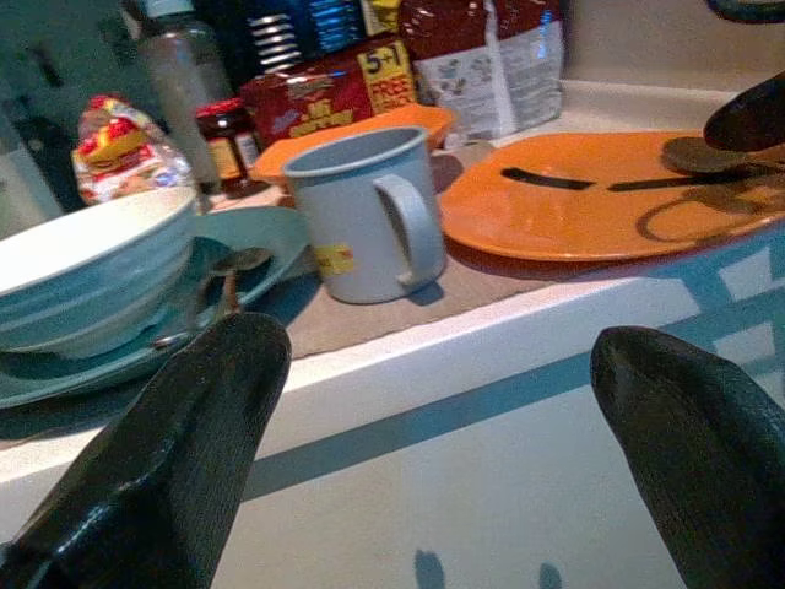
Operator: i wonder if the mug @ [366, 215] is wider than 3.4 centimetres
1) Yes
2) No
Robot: 1)
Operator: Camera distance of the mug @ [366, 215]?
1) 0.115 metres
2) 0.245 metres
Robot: 2)
